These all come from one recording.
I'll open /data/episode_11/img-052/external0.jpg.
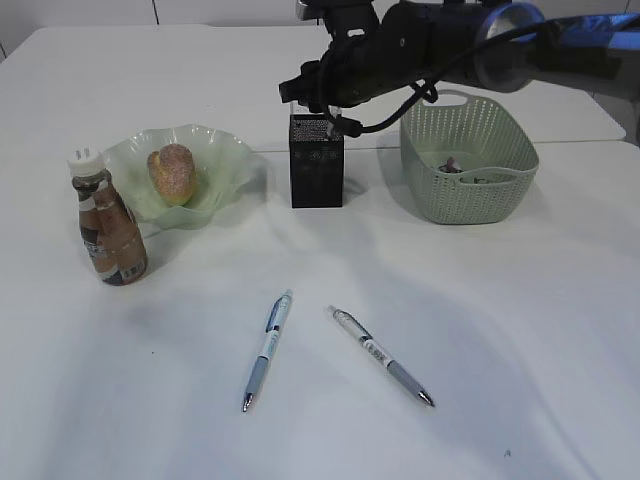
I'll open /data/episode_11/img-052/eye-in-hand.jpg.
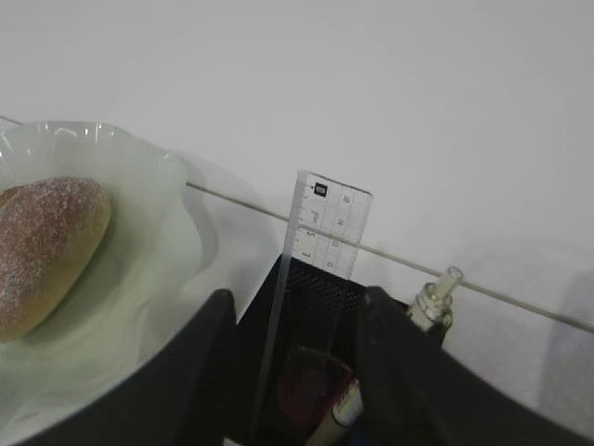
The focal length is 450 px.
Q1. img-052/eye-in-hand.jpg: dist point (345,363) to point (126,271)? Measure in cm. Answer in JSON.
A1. {"value_cm": 16.0}

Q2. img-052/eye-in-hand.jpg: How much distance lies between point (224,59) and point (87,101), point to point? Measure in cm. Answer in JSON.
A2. {"value_cm": 13.3}

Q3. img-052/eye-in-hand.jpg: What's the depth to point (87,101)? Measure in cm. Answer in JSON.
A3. {"value_cm": 42.6}

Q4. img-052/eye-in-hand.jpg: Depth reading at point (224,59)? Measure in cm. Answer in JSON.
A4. {"value_cm": 44.9}

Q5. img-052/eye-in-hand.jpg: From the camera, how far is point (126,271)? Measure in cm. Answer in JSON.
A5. {"value_cm": 31.2}

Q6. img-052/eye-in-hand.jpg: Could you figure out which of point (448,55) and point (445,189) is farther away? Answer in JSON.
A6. {"value": "point (448,55)"}

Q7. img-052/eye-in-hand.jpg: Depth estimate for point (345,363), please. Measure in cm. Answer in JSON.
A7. {"value_cm": 25.7}

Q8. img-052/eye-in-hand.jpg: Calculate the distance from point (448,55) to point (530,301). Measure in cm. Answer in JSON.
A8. {"value_cm": 24.8}

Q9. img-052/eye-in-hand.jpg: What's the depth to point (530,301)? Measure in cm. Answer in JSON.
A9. {"value_cm": 28.6}

